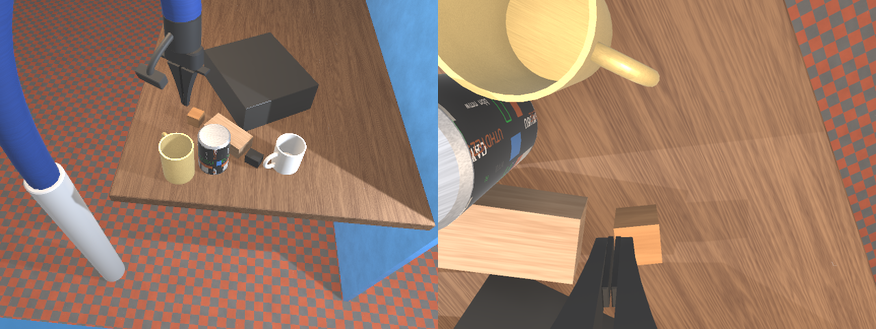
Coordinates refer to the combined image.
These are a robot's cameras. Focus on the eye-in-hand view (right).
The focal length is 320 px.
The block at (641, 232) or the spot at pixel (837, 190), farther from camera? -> The more distant is the spot at pixel (837, 190).
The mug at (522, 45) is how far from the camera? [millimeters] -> Its depth is about 219 millimeters.
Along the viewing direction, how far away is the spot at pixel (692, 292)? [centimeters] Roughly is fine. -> 30 centimeters.
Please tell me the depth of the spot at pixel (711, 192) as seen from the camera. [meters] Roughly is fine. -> I'd say 0.27 meters.
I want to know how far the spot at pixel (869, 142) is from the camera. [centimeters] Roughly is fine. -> Approximately 101 centimeters.
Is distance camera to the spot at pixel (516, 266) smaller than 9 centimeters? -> no
